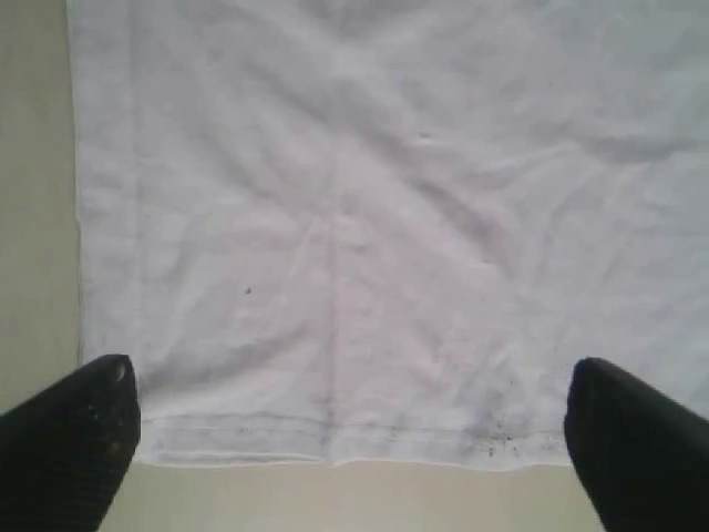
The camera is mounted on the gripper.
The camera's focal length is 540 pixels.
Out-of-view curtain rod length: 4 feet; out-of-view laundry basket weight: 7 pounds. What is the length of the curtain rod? The curtain rod is 4 feet long.
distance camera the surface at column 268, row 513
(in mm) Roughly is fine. roughly 305 millimetres
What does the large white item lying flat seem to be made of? It seems to be made of woven fabric, perhaps cotton.
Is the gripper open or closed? The gripper is open, with its two dark fingers far apart.
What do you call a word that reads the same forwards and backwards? A palindrome
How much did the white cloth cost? The photo can't tell us what the white cloth cost.
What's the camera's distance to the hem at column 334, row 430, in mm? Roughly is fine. roughly 299 millimetres
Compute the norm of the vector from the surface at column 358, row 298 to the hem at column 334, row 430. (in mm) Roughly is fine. roughly 76 millimetres
